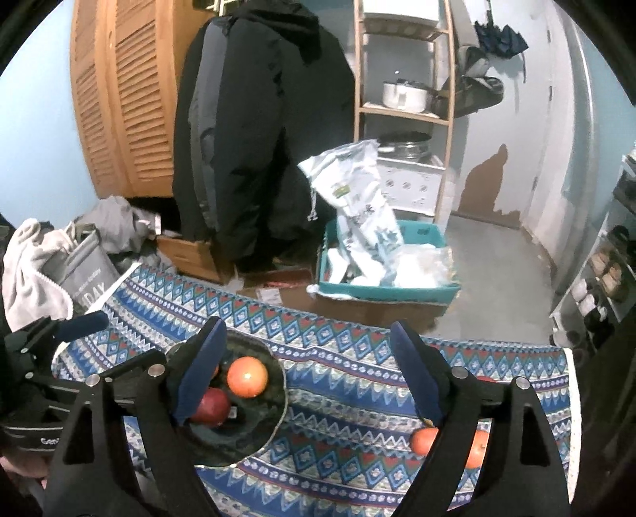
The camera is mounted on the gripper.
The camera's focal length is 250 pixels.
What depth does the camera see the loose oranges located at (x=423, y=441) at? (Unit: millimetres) Roughly 240 millimetres from the viewpoint.
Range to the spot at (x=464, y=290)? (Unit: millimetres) 955 millimetres from the camera.
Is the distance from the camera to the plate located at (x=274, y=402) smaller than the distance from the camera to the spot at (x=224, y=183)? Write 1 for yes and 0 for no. 1
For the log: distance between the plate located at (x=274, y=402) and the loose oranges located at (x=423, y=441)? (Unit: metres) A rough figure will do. Around 0.23 metres, point to point.
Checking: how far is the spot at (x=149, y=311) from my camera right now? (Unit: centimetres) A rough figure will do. Depth: 47 centimetres.
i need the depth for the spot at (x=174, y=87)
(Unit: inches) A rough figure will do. Depth: 20 inches.
